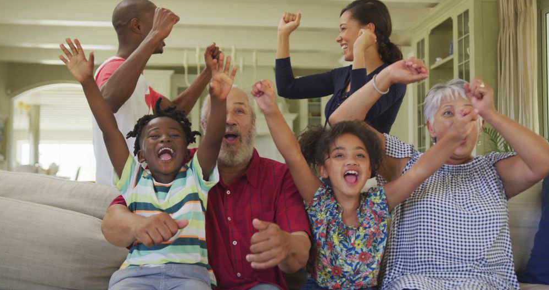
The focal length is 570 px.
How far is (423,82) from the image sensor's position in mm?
6693

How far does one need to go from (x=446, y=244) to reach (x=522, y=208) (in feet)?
1.83

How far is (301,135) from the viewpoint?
2.04m

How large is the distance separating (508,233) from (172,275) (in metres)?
1.09

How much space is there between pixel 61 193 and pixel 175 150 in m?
0.63

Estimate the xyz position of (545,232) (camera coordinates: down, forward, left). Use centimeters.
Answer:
(31, 203, -97)

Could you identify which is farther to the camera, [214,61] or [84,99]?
[84,99]

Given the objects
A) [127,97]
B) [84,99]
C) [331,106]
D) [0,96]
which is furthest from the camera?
[84,99]

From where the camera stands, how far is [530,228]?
2.14 m

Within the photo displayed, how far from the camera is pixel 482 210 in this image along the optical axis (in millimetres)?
1815

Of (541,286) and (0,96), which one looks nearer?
(541,286)

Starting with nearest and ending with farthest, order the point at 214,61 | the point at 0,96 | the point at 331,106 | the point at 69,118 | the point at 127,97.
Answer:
the point at 214,61 < the point at 127,97 < the point at 331,106 < the point at 0,96 < the point at 69,118

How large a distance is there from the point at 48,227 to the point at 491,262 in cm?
146

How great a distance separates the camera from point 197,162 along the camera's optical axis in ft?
5.72

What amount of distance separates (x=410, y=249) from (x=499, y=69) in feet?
12.9

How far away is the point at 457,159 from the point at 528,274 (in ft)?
1.68

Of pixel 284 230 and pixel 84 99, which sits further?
pixel 84 99

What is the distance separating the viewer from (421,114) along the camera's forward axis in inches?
266

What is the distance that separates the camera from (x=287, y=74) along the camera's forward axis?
2.65 m

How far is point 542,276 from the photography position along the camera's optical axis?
1.99m

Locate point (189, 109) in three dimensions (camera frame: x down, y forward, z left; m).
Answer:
(-0.15, 2.44, 0.37)

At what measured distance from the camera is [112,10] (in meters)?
6.86

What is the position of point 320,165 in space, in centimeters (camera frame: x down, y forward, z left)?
(7, 188, -15)
